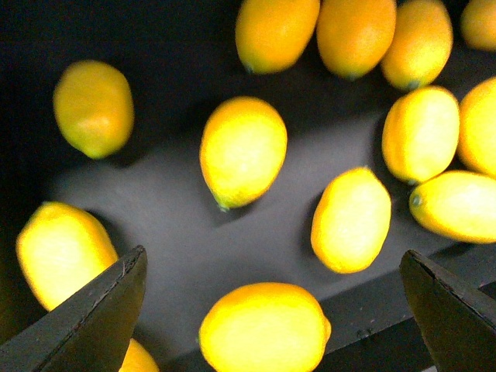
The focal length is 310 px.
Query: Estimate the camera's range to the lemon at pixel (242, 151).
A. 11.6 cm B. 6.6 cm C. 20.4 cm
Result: C. 20.4 cm
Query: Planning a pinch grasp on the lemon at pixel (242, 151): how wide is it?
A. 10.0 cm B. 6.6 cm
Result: B. 6.6 cm
